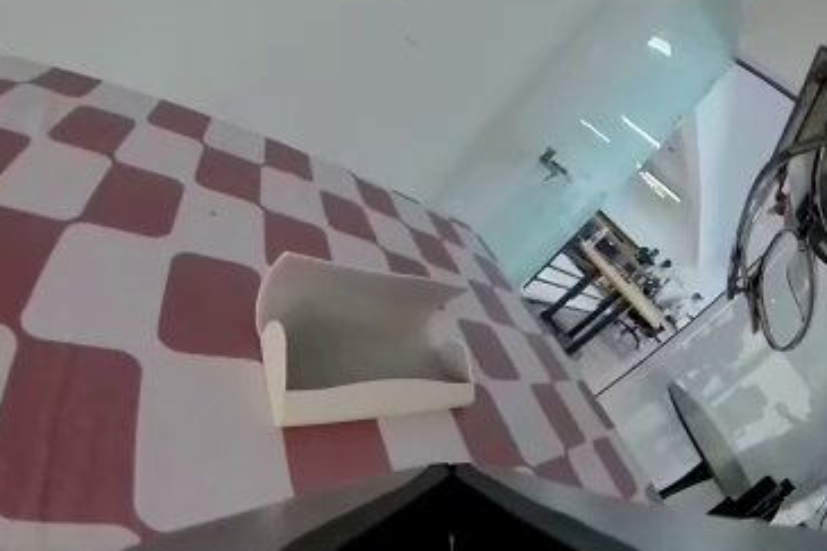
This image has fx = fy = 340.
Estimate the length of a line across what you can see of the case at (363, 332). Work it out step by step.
Actual size ~ 9.9 cm
Edges: (357, 268), (372, 417)
Apparent size = sqrt((372 - 357)**2 + (417 - 268)**2) = 150 px
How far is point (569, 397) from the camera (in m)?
0.435
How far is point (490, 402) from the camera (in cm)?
31.4
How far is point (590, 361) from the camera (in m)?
3.052
